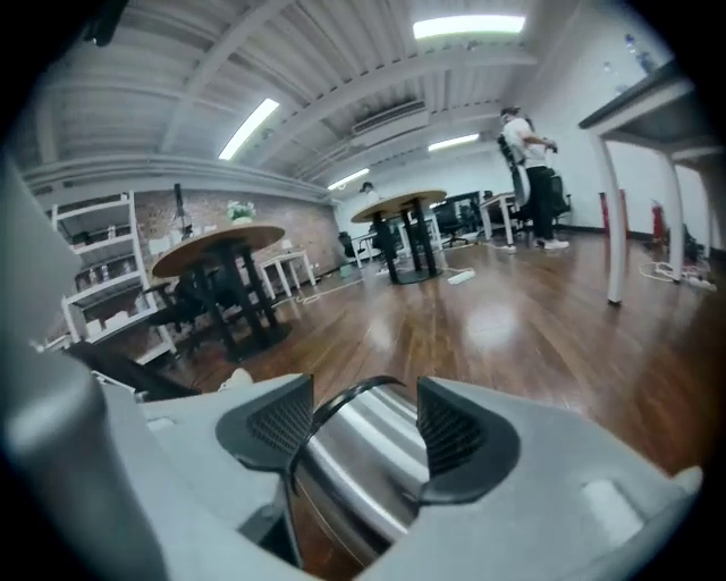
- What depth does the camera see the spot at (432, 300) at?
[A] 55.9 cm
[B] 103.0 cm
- B
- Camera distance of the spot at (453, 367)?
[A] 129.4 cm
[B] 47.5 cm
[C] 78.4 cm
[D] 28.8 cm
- B
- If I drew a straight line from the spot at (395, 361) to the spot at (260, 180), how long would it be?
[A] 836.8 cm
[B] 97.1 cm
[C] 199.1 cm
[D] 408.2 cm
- D
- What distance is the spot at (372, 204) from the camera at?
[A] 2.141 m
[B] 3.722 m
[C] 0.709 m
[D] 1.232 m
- D
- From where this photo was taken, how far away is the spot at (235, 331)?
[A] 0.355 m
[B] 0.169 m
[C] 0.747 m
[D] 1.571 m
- D
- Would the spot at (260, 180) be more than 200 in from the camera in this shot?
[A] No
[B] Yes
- A
